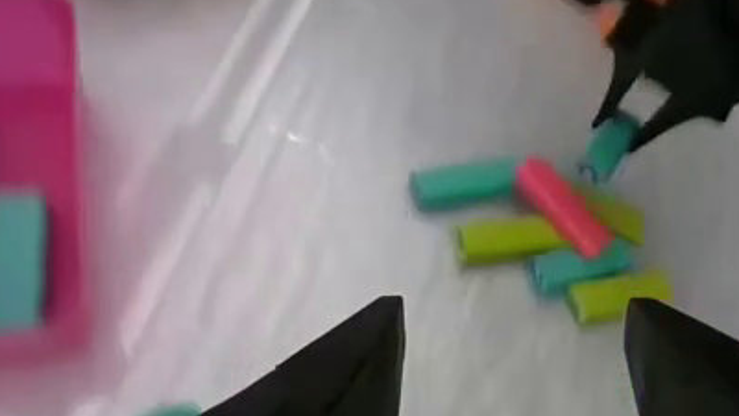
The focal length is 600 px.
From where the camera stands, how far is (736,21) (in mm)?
298

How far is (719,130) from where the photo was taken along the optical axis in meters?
0.495

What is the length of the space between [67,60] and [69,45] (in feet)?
0.044

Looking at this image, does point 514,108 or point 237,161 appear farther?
point 514,108

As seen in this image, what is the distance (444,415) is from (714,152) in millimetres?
338

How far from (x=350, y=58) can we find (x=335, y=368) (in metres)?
0.381

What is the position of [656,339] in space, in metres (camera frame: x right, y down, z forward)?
(0.043, 0.019, 0.084)

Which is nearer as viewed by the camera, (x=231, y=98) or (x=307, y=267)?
(x=307, y=267)

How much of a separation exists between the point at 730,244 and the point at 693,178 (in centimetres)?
6.1

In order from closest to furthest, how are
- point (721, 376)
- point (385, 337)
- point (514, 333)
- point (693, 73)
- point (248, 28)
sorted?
point (721, 376) → point (385, 337) → point (693, 73) → point (514, 333) → point (248, 28)

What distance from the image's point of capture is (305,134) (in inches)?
15.61

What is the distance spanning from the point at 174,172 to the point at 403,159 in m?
0.142

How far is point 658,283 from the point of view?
383mm

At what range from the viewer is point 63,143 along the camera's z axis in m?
0.356

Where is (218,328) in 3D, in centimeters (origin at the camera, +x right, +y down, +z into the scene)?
(-7.9, 6.4, 32.7)

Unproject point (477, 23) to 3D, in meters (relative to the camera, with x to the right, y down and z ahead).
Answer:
(0.089, -0.151, 0.486)

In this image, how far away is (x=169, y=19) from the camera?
0.415 metres

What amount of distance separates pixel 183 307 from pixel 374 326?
0.258 metres

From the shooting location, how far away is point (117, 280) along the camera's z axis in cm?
32.8

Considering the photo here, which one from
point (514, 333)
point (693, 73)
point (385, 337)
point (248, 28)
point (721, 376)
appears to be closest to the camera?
point (721, 376)

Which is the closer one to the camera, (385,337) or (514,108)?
(385,337)

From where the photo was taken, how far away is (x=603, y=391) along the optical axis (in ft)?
1.166

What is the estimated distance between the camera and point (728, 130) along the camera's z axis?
0.498 metres
